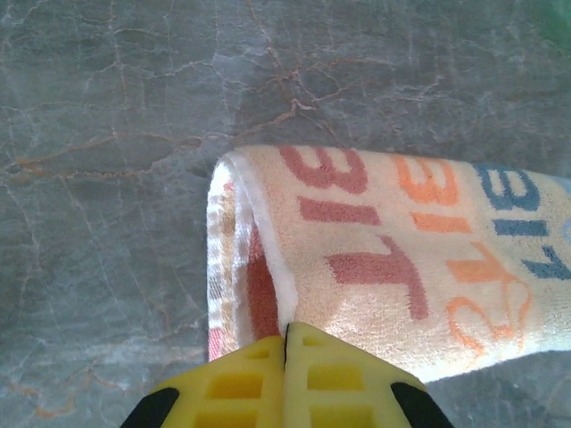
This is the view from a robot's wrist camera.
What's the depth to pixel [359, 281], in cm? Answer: About 11.7 centimetres
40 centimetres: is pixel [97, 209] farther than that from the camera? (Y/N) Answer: N
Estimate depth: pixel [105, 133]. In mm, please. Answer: About 149 millimetres
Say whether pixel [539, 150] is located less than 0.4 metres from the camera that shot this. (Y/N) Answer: Y
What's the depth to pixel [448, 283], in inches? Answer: About 5.4 inches
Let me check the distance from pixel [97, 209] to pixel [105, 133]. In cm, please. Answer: About 3.3 centimetres
